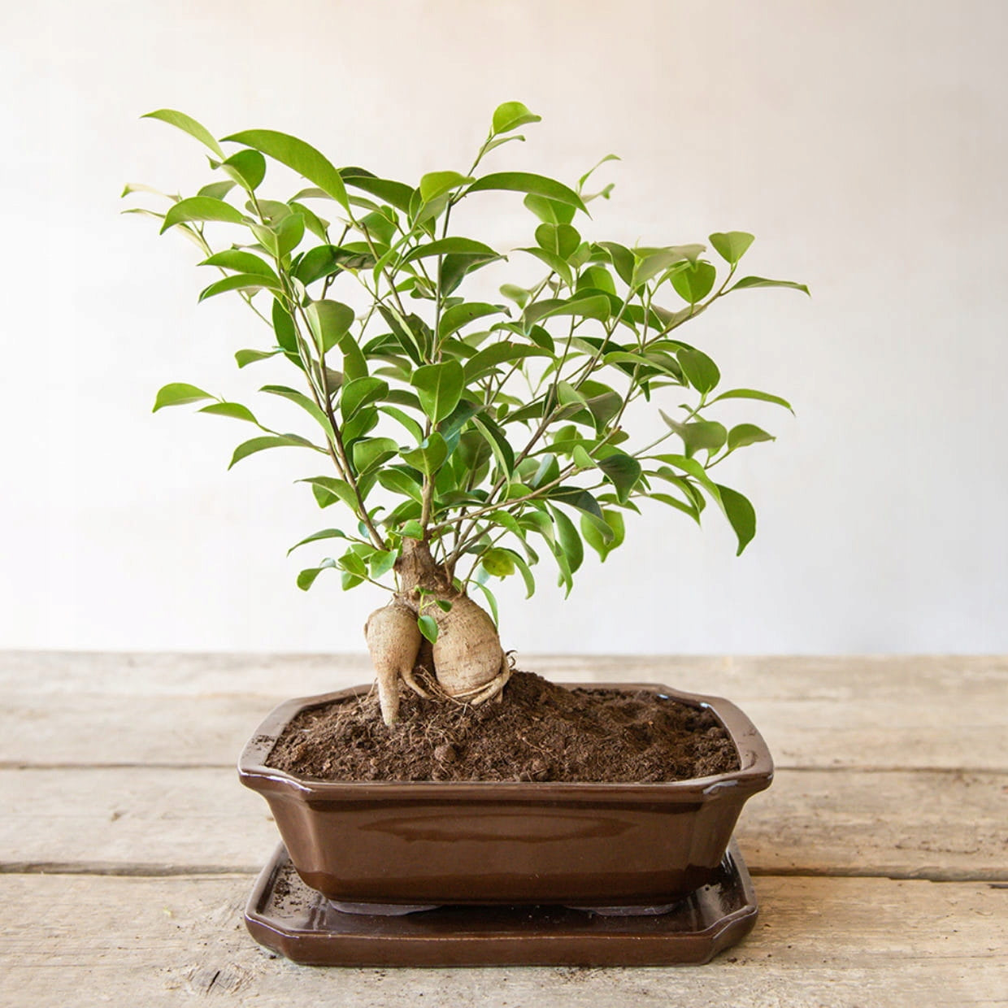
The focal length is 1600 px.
(1) Estimate the distance from the camera to the rectangular bonsai pot at pixel x=508, y=828.
Solution: 648 millimeters
(2) Compute the depth of the brown saucer tray at pixel x=499, y=925 in camera coordinates.
Solution: 664 millimeters
(3) Let me know the depth of point x=38, y=760.
Solution: 933 millimeters
(4) Does the bonsai tree at pixel x=462, y=384 lie beyond 1000 millimeters of the camera? True or false?
Solution: false
(5) How much distance separates the camera from the pot rim at pixel x=520, y=792?
Solution: 638 millimeters
(6) Estimate the real-world distance between the rectangular bonsai pot at pixel x=508, y=828 and the brown saucer tray at pixel x=499, y=925.
Solution: 46 millimeters
(7) Compare the depth of point x=701, y=710 and point x=611, y=866; which is closer to the camera?
Solution: point x=611, y=866
